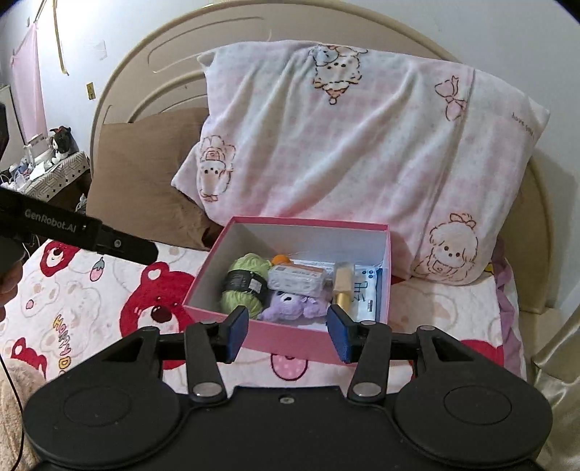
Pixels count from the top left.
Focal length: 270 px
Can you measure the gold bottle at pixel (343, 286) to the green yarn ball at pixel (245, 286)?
0.156 metres.
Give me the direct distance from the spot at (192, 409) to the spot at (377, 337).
0.064 metres.
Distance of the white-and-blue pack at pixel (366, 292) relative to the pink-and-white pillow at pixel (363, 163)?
0.212 metres.
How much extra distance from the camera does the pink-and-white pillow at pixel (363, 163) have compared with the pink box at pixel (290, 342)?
0.060 metres.
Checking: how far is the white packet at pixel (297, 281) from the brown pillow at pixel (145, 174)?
0.484 metres.
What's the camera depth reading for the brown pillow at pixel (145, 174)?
0.608 metres.
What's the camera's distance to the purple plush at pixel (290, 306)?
0.421 metres.
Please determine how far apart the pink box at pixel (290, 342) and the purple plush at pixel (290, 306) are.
0.076 metres.
